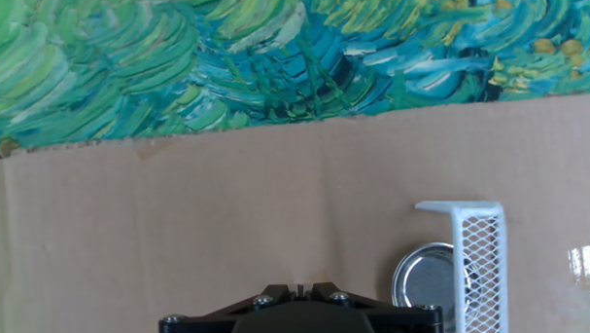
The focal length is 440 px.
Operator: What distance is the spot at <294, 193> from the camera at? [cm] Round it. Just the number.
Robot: 28
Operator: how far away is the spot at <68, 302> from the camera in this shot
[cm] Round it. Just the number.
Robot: 26
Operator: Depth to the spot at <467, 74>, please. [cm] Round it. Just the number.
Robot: 30
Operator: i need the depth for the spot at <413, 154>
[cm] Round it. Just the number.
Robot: 29
